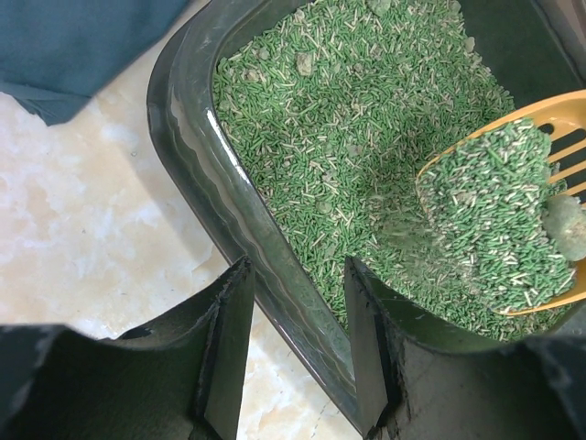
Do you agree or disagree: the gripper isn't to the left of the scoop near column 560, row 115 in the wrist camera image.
disagree
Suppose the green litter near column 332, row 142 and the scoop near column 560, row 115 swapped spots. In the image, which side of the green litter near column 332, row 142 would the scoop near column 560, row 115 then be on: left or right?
left
